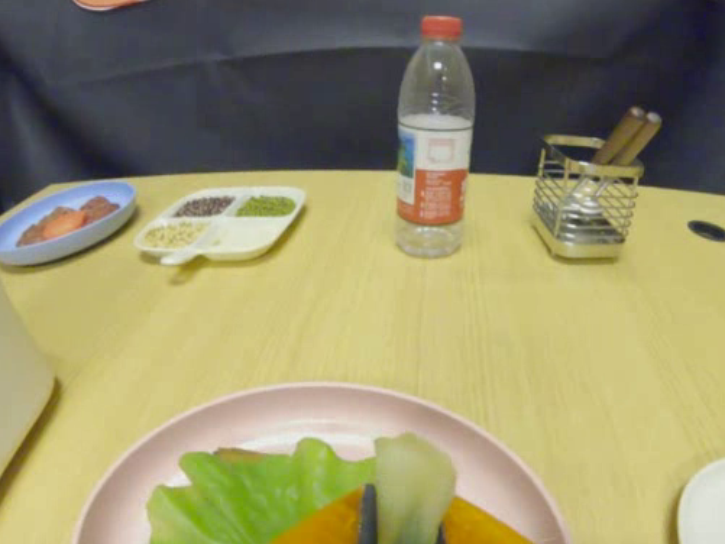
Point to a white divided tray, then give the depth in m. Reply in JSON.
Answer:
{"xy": [222, 222], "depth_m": 0.461}

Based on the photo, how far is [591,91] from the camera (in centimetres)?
64.3

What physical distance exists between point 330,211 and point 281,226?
76mm

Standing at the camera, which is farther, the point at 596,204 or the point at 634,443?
the point at 596,204

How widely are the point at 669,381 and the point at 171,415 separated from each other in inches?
12.62

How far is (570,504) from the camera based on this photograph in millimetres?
187

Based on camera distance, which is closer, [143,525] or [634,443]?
[143,525]

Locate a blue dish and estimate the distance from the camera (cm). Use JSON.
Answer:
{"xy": [61, 222], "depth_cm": 47.3}

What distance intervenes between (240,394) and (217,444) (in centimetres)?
3.4

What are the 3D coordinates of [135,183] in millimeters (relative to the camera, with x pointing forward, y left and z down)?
(656, 358, -159)

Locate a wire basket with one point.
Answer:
(585, 198)

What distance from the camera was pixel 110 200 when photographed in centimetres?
54.6

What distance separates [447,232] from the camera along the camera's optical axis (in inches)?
15.72

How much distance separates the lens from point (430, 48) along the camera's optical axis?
32.4 centimetres

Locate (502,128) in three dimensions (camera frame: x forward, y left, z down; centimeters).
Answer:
(70.0, -22.1, -27.0)

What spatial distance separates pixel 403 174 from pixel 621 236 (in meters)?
0.208

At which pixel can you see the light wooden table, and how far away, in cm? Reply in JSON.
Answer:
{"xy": [492, 336], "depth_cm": 31.0}

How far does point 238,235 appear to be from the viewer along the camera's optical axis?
43.6 cm

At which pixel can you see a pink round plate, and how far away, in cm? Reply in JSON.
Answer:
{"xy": [136, 502], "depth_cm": 17.7}

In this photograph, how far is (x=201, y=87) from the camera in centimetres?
69.4

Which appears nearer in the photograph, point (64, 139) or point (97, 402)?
point (97, 402)

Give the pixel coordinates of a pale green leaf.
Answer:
(408,525)

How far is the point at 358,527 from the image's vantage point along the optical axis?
11.4 centimetres
